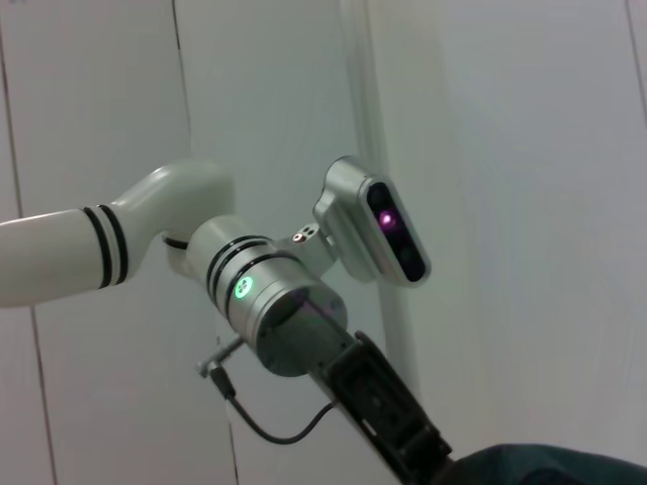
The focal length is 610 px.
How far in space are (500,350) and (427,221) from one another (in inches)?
9.66

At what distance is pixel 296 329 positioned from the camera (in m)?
0.330

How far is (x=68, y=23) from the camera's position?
1219mm

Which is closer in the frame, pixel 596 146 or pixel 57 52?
pixel 596 146

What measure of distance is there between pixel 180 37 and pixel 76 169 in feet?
1.112

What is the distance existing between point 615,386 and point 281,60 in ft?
2.827

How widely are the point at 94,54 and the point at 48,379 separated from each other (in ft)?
2.226

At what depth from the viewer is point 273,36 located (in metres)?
1.191

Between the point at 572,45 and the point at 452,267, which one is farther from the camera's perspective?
the point at 452,267

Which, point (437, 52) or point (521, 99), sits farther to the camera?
point (437, 52)

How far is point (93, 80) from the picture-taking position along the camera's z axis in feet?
4.029

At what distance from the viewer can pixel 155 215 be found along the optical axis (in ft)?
1.340

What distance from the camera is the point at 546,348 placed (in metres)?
0.681

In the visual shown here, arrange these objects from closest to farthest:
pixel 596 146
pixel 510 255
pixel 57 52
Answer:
pixel 596 146 < pixel 510 255 < pixel 57 52

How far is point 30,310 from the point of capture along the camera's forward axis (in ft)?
4.282

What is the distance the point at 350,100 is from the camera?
1179 millimetres

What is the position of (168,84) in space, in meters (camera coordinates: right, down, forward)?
(-0.322, -0.319, 1.226)

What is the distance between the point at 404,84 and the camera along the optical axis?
958 mm

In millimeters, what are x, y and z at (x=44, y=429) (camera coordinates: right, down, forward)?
(-594, 387, 1289)

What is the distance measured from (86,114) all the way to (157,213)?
93.8 cm

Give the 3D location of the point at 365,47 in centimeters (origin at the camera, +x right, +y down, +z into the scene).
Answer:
(6.3, -35.2, 110.1)

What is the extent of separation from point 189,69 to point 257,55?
141 millimetres

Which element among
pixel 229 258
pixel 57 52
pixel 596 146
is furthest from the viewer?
pixel 57 52
